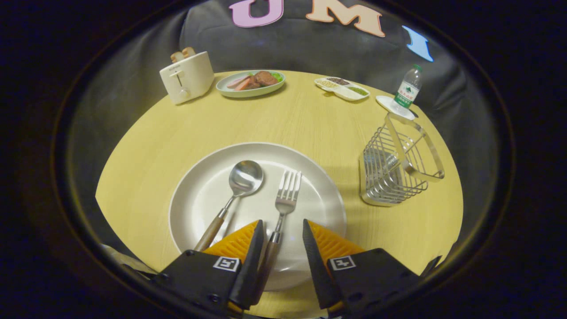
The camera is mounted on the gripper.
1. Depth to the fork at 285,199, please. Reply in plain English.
Relative to the camera, the fork at 285,199 sits at a depth of 18.3 cm.
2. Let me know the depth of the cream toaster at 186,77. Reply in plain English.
In camera coordinates, the cream toaster at 186,77 has a depth of 26.1 cm.
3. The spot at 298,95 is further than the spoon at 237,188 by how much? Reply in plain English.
How much farther the spot at 298,95 is than the spoon at 237,188 from the camera: 16.6 cm.
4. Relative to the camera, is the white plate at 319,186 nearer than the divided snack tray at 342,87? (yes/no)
yes
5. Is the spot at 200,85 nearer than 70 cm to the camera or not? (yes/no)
yes
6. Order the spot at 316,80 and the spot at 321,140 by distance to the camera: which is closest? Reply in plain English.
Looking at the spot at 316,80 and the spot at 321,140, the camera sits closer to the spot at 321,140.
